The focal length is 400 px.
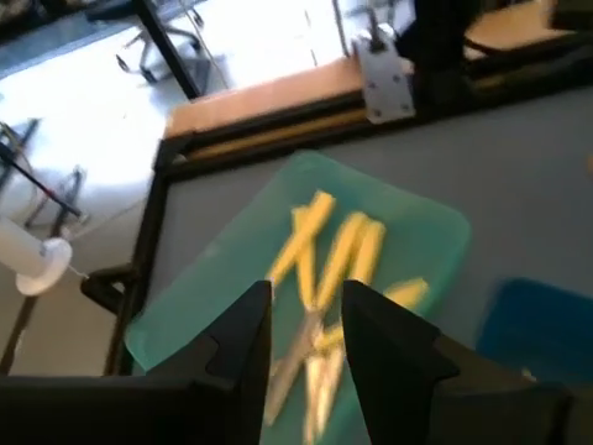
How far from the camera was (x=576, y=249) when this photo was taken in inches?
13.48

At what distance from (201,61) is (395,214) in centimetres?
234.7

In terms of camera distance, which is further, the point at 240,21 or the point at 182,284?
the point at 240,21

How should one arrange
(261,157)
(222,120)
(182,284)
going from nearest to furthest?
1. (182,284)
2. (261,157)
3. (222,120)

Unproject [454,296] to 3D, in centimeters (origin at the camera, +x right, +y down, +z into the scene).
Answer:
(13.2, 6.2, 34.7)

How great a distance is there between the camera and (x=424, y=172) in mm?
428

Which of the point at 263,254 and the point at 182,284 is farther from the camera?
the point at 263,254

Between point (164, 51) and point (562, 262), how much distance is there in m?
2.081

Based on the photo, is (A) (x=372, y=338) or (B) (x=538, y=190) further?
(B) (x=538, y=190)

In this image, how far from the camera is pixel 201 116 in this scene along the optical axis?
593 millimetres

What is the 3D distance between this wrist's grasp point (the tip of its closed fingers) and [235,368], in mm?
51

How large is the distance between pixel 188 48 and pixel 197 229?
7.884 feet

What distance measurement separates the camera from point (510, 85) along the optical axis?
0.440 m

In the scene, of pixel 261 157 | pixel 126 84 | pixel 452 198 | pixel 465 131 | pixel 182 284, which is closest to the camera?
pixel 182 284

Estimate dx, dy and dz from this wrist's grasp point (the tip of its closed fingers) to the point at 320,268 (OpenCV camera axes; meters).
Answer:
(0.020, 0.025, 0.280)

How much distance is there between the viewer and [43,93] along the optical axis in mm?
2826

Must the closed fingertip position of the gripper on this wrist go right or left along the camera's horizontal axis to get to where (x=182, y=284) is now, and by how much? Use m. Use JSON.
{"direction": "left", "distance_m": 0.109}

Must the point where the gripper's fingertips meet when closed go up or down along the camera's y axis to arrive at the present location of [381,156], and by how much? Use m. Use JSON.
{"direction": "up", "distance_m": 0.094}

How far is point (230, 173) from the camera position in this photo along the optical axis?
511 millimetres

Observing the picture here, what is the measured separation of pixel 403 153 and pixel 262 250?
189 millimetres

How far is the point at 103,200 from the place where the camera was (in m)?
1.925

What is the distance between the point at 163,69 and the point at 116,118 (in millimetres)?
437

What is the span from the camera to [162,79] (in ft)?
7.971

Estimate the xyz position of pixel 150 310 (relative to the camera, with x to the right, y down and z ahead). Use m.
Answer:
(-0.131, 0.079, 0.346)

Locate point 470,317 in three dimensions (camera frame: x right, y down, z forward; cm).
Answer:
(14.0, 7.7, 33.3)

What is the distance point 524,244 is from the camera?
356 millimetres

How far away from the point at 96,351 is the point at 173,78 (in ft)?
5.486
